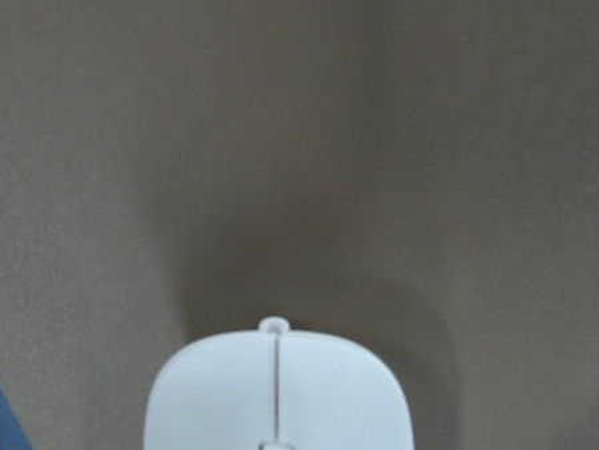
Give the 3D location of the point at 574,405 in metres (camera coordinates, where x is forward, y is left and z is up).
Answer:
(0.158, -0.068, -0.045)

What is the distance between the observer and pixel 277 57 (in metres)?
0.129

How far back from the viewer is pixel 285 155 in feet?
0.447

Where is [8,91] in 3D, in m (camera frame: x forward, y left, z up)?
(0.136, 0.060, 0.027)

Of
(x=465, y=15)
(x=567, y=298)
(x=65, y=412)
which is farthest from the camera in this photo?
(x=65, y=412)

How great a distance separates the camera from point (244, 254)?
147 mm

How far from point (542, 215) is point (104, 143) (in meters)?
0.094

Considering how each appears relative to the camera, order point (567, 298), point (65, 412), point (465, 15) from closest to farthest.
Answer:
point (465, 15) → point (567, 298) → point (65, 412)

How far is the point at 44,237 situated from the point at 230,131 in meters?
0.051

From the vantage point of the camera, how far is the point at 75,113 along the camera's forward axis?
13.7 cm

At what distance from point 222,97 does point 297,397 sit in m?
0.065

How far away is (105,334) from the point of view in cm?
15.8

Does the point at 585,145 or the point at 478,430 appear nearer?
the point at 585,145

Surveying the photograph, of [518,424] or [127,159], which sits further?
[518,424]

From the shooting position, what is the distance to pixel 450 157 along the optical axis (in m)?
0.135

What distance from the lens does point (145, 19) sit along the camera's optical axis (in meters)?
0.128

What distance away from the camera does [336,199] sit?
0.458 feet

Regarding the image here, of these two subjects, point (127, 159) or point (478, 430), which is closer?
point (127, 159)

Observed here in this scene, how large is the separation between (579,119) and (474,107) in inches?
0.85

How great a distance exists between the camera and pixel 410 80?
5.10 inches

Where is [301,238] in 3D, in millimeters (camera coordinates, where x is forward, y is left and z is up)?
(144, 0, -3)

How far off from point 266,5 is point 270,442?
90 mm

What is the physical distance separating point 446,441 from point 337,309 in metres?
0.049
